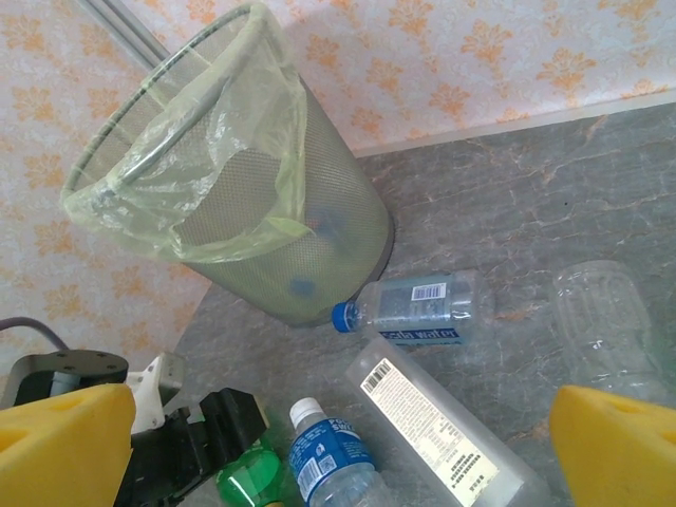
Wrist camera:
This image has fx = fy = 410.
[request] To pick up the blue-labelled bottle near [439, 308], how wide is it across in cm?
[reply] 6.2 cm
[request] How far apart, point to point, are the green bottle near [249, 481] and the blue-labelled bottle near [439, 308] in cm?
[reply] 23.7 cm
[request] What's the overall length of the blue-labelled bottle near [439, 308] in cm?
[reply] 16.2 cm
